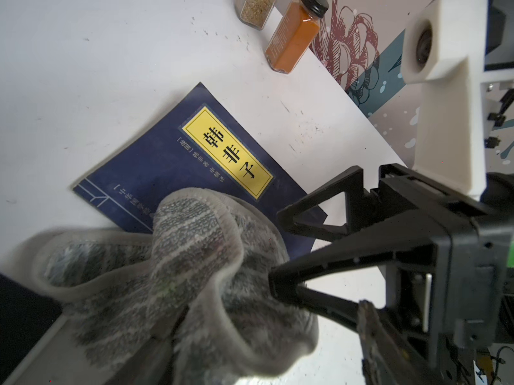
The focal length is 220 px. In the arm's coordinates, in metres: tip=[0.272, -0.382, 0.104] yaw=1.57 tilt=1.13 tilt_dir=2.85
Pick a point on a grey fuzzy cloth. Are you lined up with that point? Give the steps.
Grey fuzzy cloth: at (124, 279)
Spot straight below the gripper: (209, 323)
Gap right in the image ≈ -0.062 m
Gap up in the image ≈ 0.021 m
Image right, in the arm's axes = (cos(yaw), sin(yaw)) = (cos(1.57), sin(1.57)) = (0.001, 1.000)
Image up, in the arm's axes = (-sin(yaw), cos(yaw)) = (-1.000, 0.001)
Move = gap right × image right + gap up × image up = -0.062 × (0.001, 1.000) + 0.021 × (-1.000, 0.001) = (-0.021, -0.062) m
Target = tip + move = (0.272, -0.382) + (-0.021, -0.062) = (0.251, -0.444) m
Distance to move = √((-0.021)² + (-0.062)²) = 0.065 m
Lined up (within 0.02 m)? 0.065 ≥ 0.02, so no
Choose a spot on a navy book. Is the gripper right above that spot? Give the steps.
Navy book: at (197, 150)
Spot straight below the gripper: (209, 323)
Gap right in the image ≈ -0.038 m
Gap up in the image ≈ 0.127 m
Image right, in the arm's axes = (cos(yaw), sin(yaw)) = (cos(1.57), sin(1.57)) = (0.001, 1.000)
Image up, in the arm's axes = (-sin(yaw), cos(yaw)) = (-1.000, 0.001)
Move = gap right × image right + gap up × image up = -0.038 × (0.001, 1.000) + 0.127 × (-1.000, 0.001) = (-0.127, -0.038) m
Target = tip + move = (0.272, -0.382) + (-0.127, -0.038) = (0.145, -0.420) m
Distance to move = √((-0.127)² + (-0.038)²) = 0.133 m
Lined up (within 0.02 m)? 0.133 ≥ 0.02, so no
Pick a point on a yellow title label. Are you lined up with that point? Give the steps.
Yellow title label: at (206, 130)
Spot straight below the gripper: (209, 323)
Gap right in the image ≈ -0.036 m
Gap up in the image ≈ 0.145 m
Image right, in the arm's axes = (cos(yaw), sin(yaw)) = (cos(1.57), sin(1.57)) = (0.001, 1.000)
Image up, in the arm's axes = (-sin(yaw), cos(yaw)) = (-1.000, 0.001)
Move = gap right × image right + gap up × image up = -0.036 × (0.001, 1.000) + 0.145 × (-1.000, 0.001) = (-0.145, -0.036) m
Target = tip + move = (0.272, -0.382) + (-0.145, -0.036) = (0.127, -0.418) m
Distance to move = √((-0.145)² + (-0.036)²) = 0.149 m
Lined up (within 0.02 m)? 0.149 ≥ 0.02, so no
